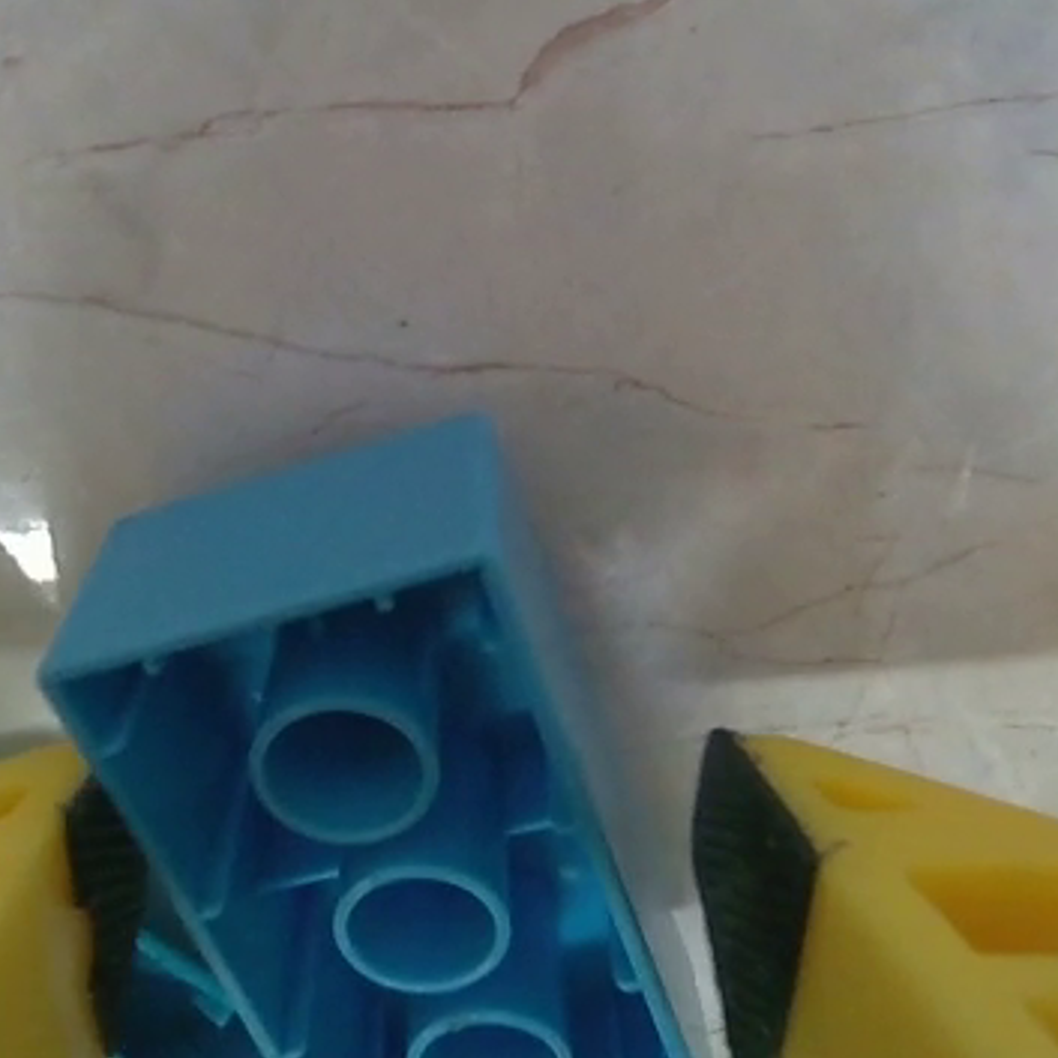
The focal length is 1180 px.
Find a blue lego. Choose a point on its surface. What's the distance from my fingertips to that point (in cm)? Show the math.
Where the fingertips would meet: at (418, 799), depth ≈ 9.3 cm
Blue lego: at (310, 672), depth ≈ 7.8 cm
Ahead = object depth − fingertip depth = 7.8 − 9.3 = -1.5 cm
Right of the fingertips ≈ -0.7 cm
Down from the fingertips ≈ -1.4 cm
Distance = √(ahead² + right² + down²) = √((-1.5)² + (-0.7)² + (-1.4)²) = 2.2 cm
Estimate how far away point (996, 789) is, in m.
0.106
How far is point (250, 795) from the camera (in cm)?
8.9
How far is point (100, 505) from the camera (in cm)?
9.8
